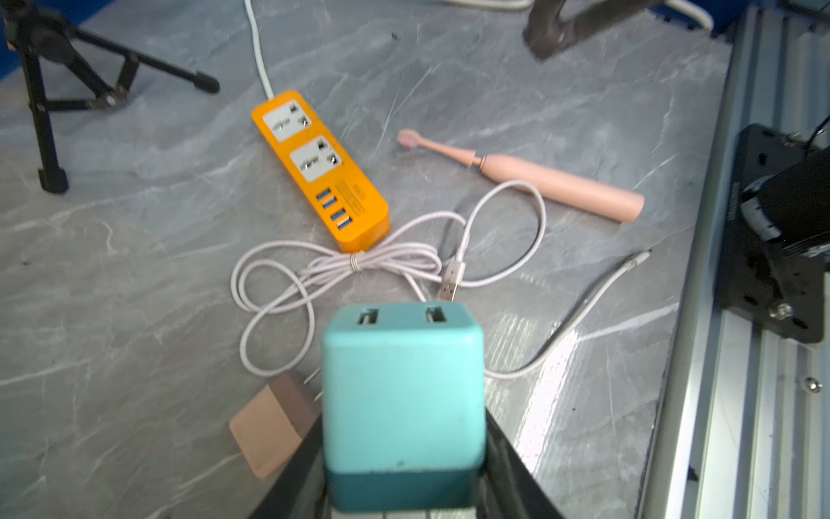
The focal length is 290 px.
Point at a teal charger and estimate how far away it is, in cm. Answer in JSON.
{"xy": [404, 437], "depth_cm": 6.7}
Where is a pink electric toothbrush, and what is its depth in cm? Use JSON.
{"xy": [618, 204], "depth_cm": 24.7}
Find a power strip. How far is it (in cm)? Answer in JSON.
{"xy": [350, 206], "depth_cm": 23.2}
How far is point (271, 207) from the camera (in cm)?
26.6
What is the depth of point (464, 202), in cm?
27.0
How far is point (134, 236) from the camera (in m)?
0.255
